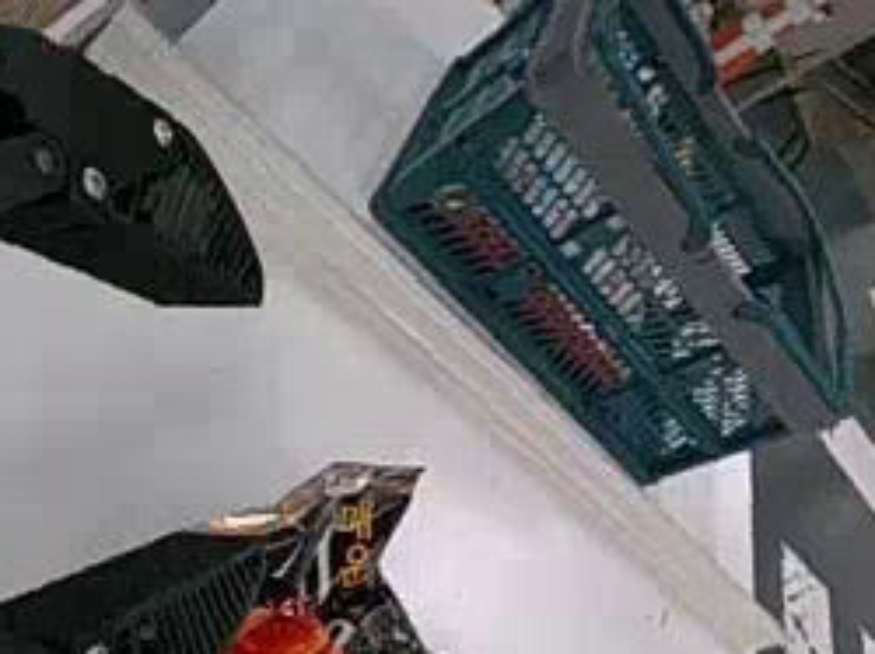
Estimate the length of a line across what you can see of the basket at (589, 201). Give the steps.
Real size ≈ 34.2 cm
Edge pixels: (469, 56), (831, 417)
Apparent size = √((831 − 469)² + (417 − 56)²) = 511 px
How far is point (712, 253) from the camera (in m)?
0.42
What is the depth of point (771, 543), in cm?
270.0
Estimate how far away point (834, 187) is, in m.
6.21
